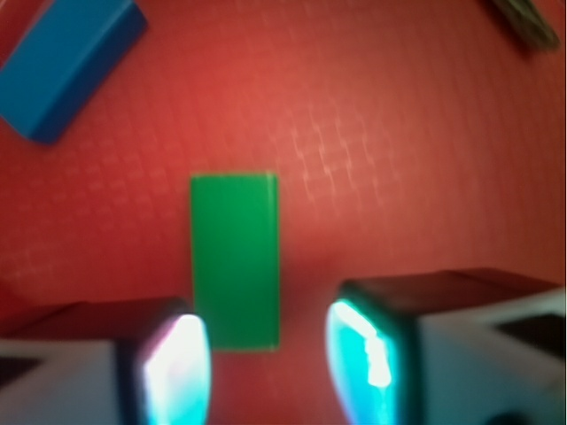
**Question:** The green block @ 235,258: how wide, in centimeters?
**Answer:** It's about 3.1 cm across.

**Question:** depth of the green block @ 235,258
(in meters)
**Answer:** I'd estimate 0.105 m.

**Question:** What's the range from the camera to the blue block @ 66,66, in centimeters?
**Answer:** Estimated at 9.8 cm.

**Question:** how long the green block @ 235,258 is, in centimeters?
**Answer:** 6.4 cm end to end.

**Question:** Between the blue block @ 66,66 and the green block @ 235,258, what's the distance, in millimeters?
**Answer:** About 92 mm apart.

